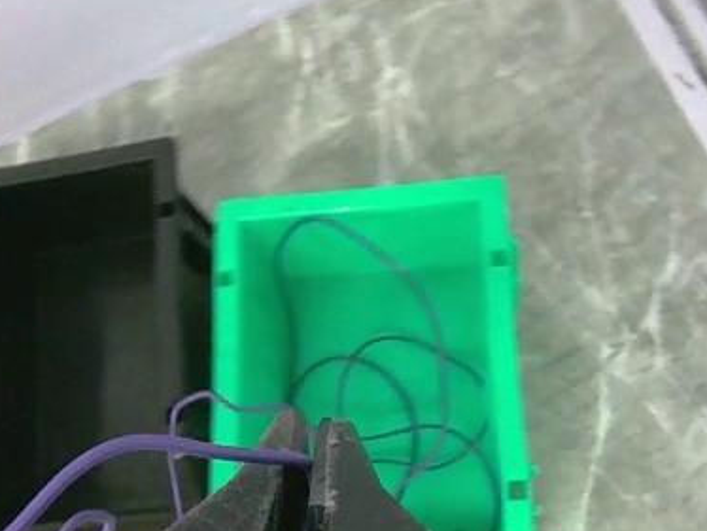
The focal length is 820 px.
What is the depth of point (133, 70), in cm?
45.6
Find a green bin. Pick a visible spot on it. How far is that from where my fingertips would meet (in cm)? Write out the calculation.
Where the fingertips would meet: at (317, 441), depth ≈ 14.9 cm
Green bin: at (365, 201), depth ≈ 33.4 cm
Forward = object depth - fingertip depth = 33.4 - 14.9 = 18.5 cm
Right of the fingertips ≈ 1.2 cm
Down from the fingertips ≈ -7.4 cm
Straight-line distance = √(forward² + right² + down²) = √(18.5² + 1.2² + (-7.4)²) = 20.0 cm
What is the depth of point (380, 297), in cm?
40.3
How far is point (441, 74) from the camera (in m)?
0.429
